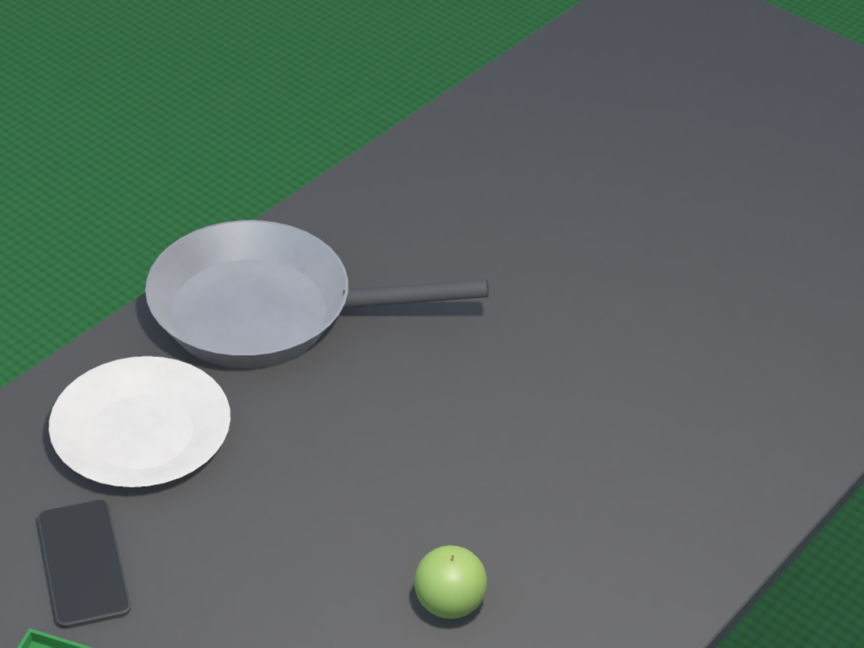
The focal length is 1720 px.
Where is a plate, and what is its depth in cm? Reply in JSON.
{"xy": [139, 421], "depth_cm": 193.5}
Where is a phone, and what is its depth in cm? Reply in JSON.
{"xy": [83, 564], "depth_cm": 178.0}
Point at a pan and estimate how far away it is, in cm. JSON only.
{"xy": [264, 292], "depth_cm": 210.0}
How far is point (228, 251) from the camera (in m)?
2.13
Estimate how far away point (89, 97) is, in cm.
382.6
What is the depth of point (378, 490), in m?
1.88
